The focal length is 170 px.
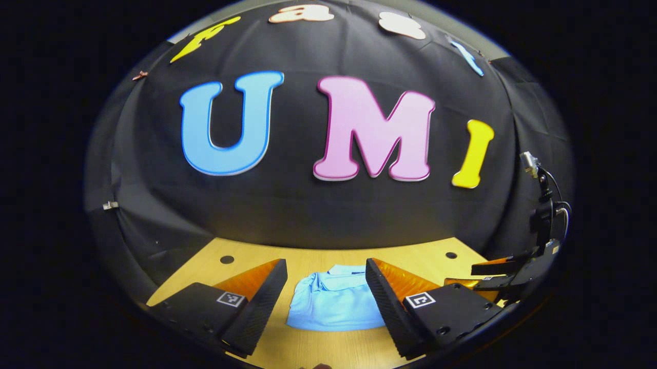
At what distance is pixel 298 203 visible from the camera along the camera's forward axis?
1.454ft

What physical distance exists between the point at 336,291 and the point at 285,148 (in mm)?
446

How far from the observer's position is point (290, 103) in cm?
34.8

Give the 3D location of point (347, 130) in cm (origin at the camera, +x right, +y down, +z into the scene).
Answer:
(3.8, -15.7, 37.9)

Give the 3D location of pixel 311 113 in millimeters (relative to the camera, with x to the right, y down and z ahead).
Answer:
(-48, -205, 359)

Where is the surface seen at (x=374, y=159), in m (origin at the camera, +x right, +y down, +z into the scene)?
(0.107, -0.082, 0.406)

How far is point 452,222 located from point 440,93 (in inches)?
21.42

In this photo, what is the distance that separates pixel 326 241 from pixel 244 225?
28.2cm

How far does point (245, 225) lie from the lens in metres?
0.481

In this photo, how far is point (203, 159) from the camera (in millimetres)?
354

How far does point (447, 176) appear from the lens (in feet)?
1.439

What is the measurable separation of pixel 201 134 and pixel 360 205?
0.509 meters

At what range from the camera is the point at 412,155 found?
16.07 inches

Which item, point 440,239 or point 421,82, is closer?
point 421,82

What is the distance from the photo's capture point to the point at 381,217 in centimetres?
48.1

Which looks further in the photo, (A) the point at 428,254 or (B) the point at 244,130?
(A) the point at 428,254

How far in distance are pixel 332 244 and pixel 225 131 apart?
0.516 m

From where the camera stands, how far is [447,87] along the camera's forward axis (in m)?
0.343

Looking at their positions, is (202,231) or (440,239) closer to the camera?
(202,231)

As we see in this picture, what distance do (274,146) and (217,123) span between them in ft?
0.616

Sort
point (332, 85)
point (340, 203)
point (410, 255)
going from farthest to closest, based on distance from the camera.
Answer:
point (410, 255), point (340, 203), point (332, 85)

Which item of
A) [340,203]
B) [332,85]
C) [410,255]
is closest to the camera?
[332,85]

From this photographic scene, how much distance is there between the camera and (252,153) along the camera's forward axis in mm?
370
